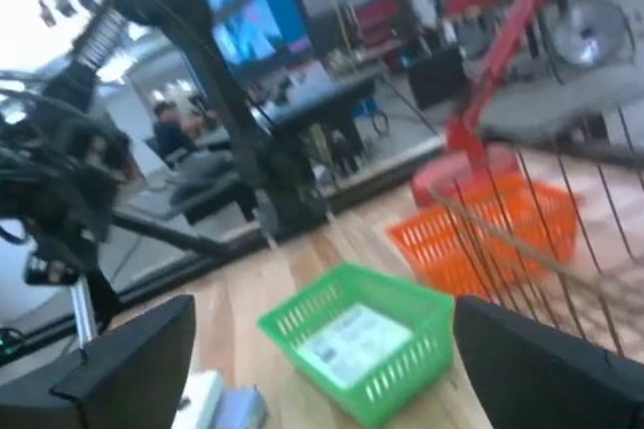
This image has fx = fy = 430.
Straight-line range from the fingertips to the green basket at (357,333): 297 millimetres.
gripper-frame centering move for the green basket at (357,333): 54 millimetres to the right, 164 millimetres down.
